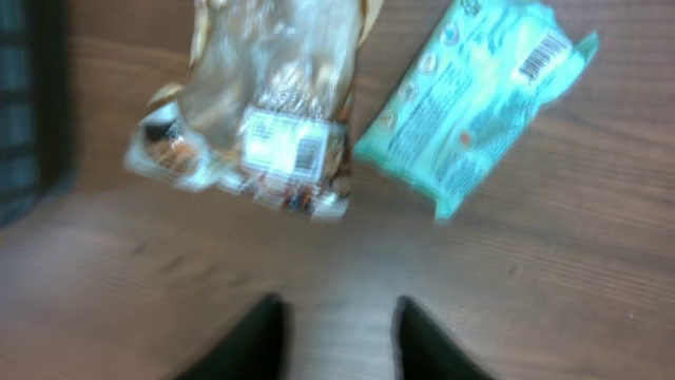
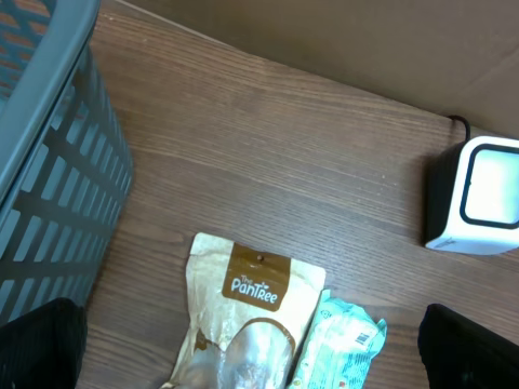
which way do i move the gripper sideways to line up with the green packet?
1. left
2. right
2
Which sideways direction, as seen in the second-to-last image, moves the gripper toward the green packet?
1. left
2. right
2
